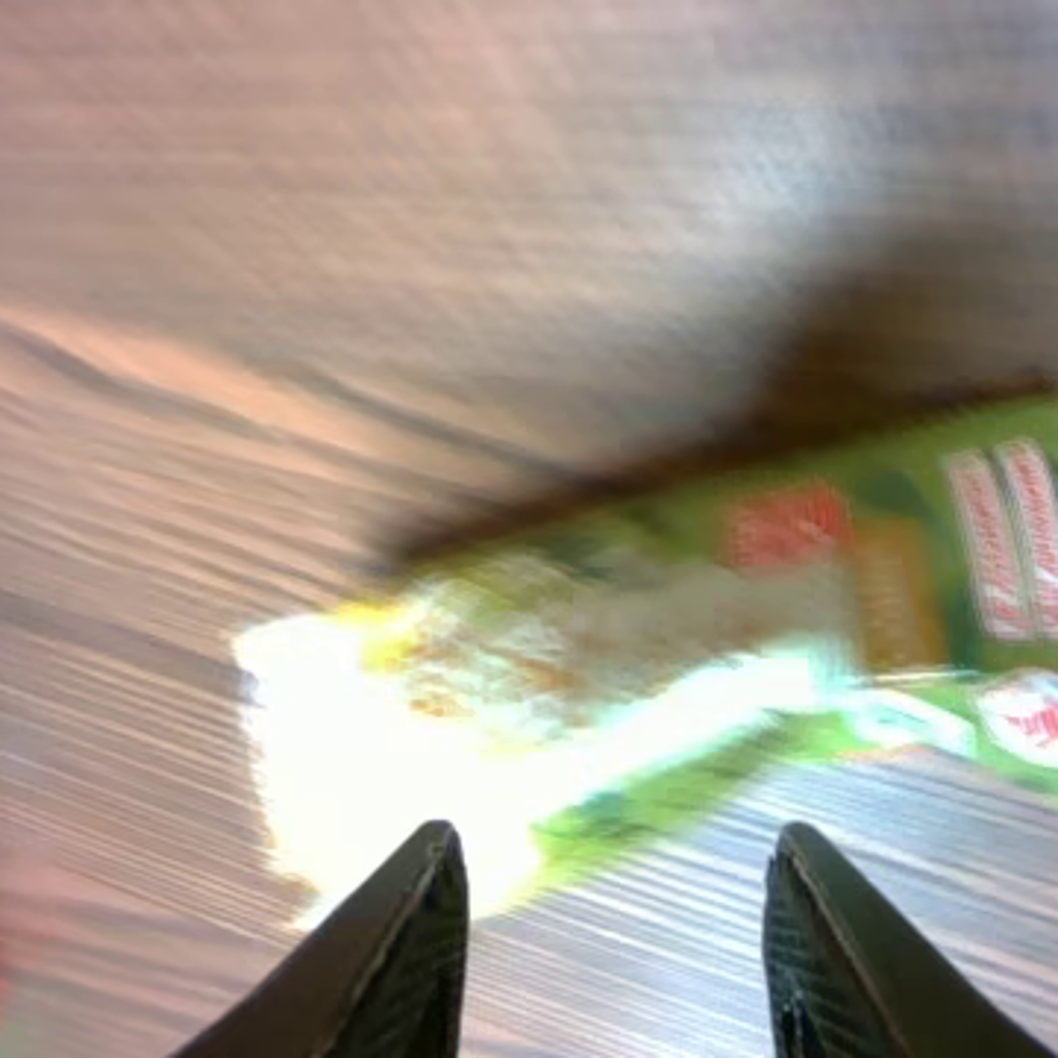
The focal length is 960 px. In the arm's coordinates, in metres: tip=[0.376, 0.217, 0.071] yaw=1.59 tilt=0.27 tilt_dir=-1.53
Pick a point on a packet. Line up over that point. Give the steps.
Packet: pixel (936, 586)
Where the gripper would land: (695, 651)
Offset right in the image ≈ 0.030 m
Offset up in the image ≈ 0.010 m
Image right, in the arm's axes = (cos(yaw), sin(yaw)) = (cos(1.59), sin(1.59)) = (-0.019, 1.000)
Image up, in the arm's axes = (-sin(yaw), cos(yaw)) = (-1.000, -0.019)
Move = offset right × image right + offset up × image up = 0.030 × (-0.019, 1.000) + 0.010 × (-1.000, -0.019) = (-0.011, 0.030) m
New position = tip + move = (0.376, 0.217) + (-0.011, 0.030) = (0.365, 0.247) m
Distance to move = √((-0.011)² + 0.030²) = 0.032 m
Lined up before the move (within 0.02 m)? 0.032 ≥ 0.02, so no
